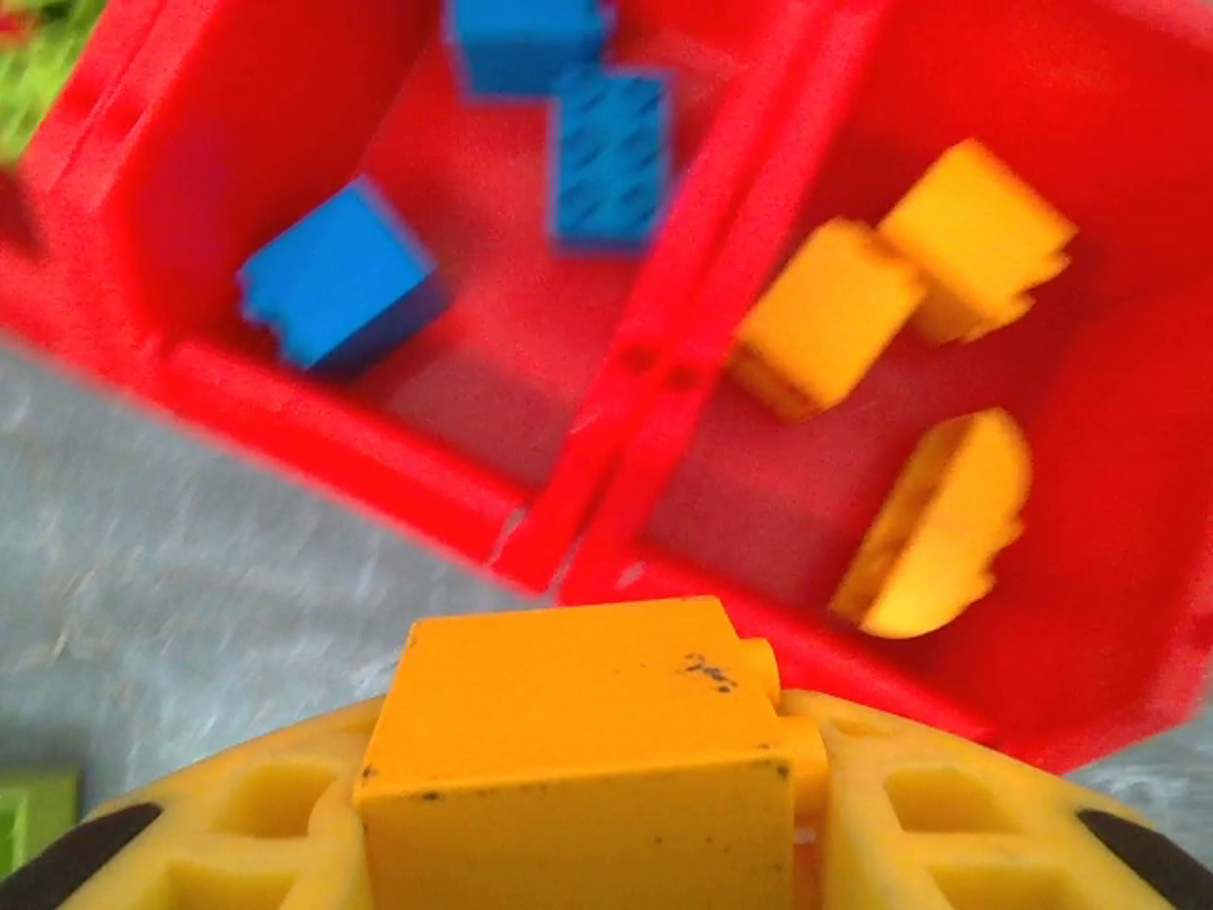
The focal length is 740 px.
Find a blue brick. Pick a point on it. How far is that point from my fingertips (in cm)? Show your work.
Where the fingertips would meet: pixel (617, 727), depth ≈ 9.3 cm
Blue brick: pixel (343, 285), depth ≈ 18.8 cm
Forward = object depth − fingertip depth = 18.8 − 9.3 = 9.5 cm
Right of the fingertips ≈ -6.9 cm
Down from the fingertips ≈ -7.7 cm
Distance = √(forward² + right² + down²) = √(9.5² + (-6.9)² + (-7.7)²) = 14.0 cm
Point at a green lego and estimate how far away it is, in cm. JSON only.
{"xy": [40, 800], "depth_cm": 19.1}
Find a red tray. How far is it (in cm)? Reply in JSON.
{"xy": [486, 418], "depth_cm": 21.8}
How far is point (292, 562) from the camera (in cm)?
21.6
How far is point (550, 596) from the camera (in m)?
0.215
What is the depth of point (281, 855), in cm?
5.7
